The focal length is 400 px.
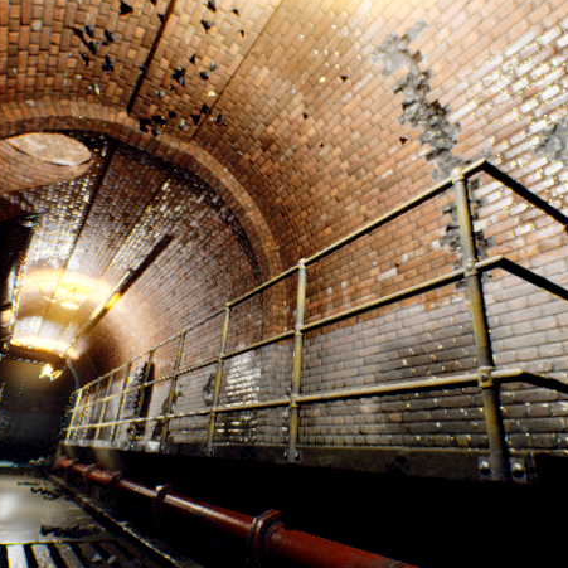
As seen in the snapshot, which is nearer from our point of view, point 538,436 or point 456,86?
point 538,436

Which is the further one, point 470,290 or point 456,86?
point 456,86

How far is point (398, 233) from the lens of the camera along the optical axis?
4.10m

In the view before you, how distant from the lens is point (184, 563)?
3259mm

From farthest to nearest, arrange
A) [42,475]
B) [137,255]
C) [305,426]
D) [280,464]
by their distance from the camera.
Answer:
[42,475]
[137,255]
[305,426]
[280,464]

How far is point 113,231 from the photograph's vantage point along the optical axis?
7.99m

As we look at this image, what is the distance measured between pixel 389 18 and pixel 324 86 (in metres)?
0.93

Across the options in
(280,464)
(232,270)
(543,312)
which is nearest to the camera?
(280,464)

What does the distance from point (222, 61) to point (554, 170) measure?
3382mm

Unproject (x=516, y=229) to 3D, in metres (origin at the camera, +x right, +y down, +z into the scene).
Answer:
(1.80, -0.43, 3.07)

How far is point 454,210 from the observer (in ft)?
11.7

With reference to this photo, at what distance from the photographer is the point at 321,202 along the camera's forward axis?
500 centimetres

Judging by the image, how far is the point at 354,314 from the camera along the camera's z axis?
2.32 m

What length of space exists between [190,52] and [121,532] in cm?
527

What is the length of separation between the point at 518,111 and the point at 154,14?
139 inches

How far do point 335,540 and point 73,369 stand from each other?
70.4 feet

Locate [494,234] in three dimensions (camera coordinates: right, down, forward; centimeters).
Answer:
(171, -41, 322)

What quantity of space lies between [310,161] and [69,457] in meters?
9.92

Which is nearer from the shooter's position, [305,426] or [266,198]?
[305,426]

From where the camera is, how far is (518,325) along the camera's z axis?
9.56ft

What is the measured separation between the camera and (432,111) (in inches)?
144

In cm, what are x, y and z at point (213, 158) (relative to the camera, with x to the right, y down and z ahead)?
(-101, -183, 575)

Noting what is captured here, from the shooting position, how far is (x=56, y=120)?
4.73 meters
